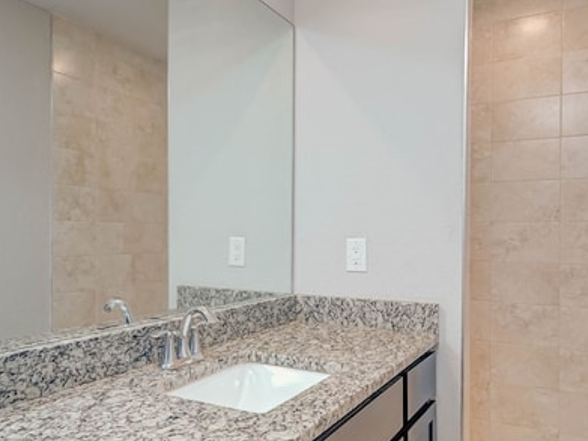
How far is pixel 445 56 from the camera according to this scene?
1727 millimetres

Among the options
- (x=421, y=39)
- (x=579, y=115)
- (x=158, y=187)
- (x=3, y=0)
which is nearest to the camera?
(x=3, y=0)

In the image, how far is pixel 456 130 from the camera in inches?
67.0

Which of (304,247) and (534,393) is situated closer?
(304,247)

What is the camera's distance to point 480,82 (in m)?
2.57

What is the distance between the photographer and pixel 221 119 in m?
1.81

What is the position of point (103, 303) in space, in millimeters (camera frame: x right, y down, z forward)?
(-466, 202, 1222)

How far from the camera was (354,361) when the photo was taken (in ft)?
4.47

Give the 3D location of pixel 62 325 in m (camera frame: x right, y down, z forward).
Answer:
(-0.52, 0.24, 1.12)

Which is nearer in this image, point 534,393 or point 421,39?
point 421,39

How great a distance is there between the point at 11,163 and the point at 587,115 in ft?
7.60

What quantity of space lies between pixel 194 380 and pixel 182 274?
0.37 meters

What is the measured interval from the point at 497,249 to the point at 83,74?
203 cm

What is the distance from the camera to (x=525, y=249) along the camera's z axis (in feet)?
8.06

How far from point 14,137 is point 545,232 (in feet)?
7.29

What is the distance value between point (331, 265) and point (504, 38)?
4.86ft

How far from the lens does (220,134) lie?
1.81 metres

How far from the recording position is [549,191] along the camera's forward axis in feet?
7.92

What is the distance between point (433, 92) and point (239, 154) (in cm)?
70

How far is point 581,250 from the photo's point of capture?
2.36 meters

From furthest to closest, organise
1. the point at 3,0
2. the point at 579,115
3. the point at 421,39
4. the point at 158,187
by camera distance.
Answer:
the point at 579,115 > the point at 421,39 > the point at 158,187 > the point at 3,0

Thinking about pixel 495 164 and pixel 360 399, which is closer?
pixel 360 399

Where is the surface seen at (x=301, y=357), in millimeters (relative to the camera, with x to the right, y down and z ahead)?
(18, 374, 1408)
